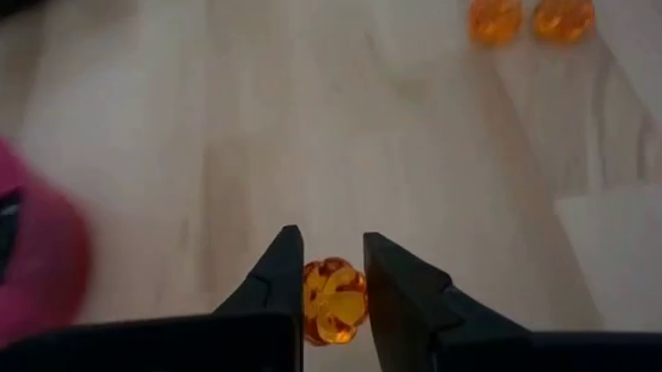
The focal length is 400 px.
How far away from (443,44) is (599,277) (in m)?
0.120

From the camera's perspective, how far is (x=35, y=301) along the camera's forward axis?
14.7 centimetres

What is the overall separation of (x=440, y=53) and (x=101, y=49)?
20.2cm

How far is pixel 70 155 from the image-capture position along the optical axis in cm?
20.7

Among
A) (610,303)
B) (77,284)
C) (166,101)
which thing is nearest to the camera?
(610,303)

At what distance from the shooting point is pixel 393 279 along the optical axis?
77 millimetres

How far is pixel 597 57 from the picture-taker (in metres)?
0.173

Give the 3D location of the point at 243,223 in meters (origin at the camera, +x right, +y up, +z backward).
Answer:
(-0.038, -0.016, -0.171)

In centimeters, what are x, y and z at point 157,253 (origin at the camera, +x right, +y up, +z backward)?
(-7.7, -3.0, -17.3)

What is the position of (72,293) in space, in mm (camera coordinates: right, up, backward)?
(-109, -45, -163)

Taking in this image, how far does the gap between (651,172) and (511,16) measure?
8.7 centimetres

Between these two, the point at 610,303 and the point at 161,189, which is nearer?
the point at 610,303

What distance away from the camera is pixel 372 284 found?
95mm

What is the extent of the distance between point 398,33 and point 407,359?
0.559 ft

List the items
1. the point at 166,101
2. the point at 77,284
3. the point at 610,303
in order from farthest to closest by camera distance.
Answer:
the point at 166,101, the point at 77,284, the point at 610,303

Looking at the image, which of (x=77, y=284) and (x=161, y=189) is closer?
(x=77, y=284)

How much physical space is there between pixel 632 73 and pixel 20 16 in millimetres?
369

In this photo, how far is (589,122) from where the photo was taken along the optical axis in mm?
161

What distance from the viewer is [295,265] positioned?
0.260 feet

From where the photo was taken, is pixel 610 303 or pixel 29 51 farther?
pixel 29 51

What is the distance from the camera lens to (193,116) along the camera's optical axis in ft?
0.664

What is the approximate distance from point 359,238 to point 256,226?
0.045 m

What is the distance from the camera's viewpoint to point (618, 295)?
0.439 ft
